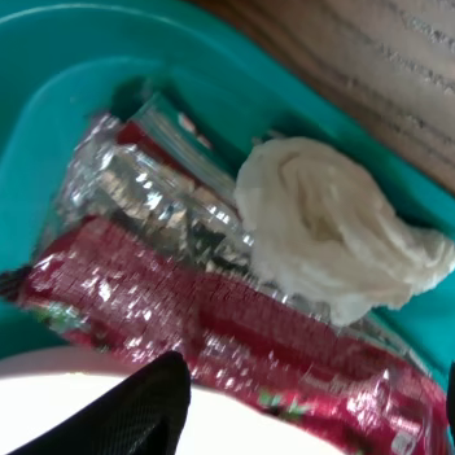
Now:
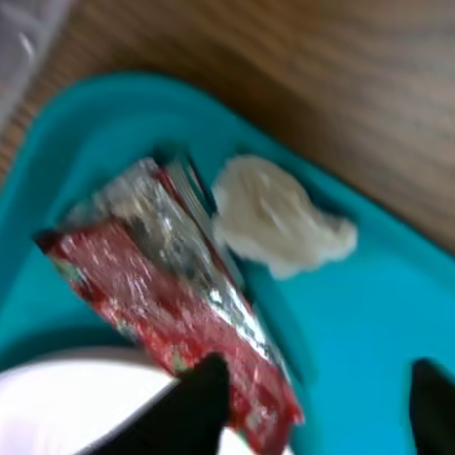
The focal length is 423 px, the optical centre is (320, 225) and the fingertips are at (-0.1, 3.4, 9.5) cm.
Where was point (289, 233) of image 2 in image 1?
[370, 260]
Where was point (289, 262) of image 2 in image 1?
[367, 299]
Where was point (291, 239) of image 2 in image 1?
[372, 267]
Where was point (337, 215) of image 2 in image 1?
[430, 231]
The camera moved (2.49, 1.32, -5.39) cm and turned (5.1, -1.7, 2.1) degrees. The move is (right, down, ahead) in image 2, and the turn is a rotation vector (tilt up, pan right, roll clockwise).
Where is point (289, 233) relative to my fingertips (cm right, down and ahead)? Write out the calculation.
Match in image 1: (370, 260)
Lens distortion: small
Without the rotation = (370, 260) rotated by (-5.1, 1.7, -2.1) degrees = (385, 296)
Shift in x = 385 - 289 = 96 px
Pixels from centre = 385 - 320 = 65 px
Depth = (focal length · move right - pixels from centre · move ahead) / shift = (423 · 2.49 - 65 · (-5.39)) / 96 = (1053.27 - (-350.35)) / 96 = 1403.62 / 96 = 14.6 cm
Right of the camera = (x - centre x) · depth / focal length = (289 - 320) · 14.6 / 423 = -1.1 cm
Down from the camera = (y - centre y) · depth / focal length = (233 - 225) · 14.6 / 423 = 0.3 cm
Offset = (right, down, depth) - fingertips = (-1.1, 0.3, 14.6) - (-0.1, 3.4, 9.5) = (-1.0, -3.1, 5.1) cm
Between the fingers? no
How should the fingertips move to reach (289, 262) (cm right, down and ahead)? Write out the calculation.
Match in image 1: (367, 299)
Lens distortion: small
Without the rotation = (367, 299) rotated by (-5.1, 1.7, -2.1) degrees = (384, 337)
Shift in x = 384 - 289 = 95 px
Pixels from centre = 384 - 320 = 64 px
Depth = (focal length · move right - pixels from centre · move ahead) / shift = (423 · 2.49 - 64 · (-5.39)) / 95 = (1053.27 - (-344.96)) / 95 = 1398.23 / 95 = 14.7 cm
Right of the camera = (x - centre x) · depth / focal length = (289 - 320) · 14.7 / 423 = -1.1 cm
Down from the camera = (y - centre y) · depth / focal length = (262 - 225) · 14.7 / 423 = 1.3 cm
Offset = (right, down, depth) - fingertips = (-1.1, 1.3, 14.7) - (-0.1, 3.4, 9.5) = (-1.0, -2.1, 5.2) cm
Between the fingers? no
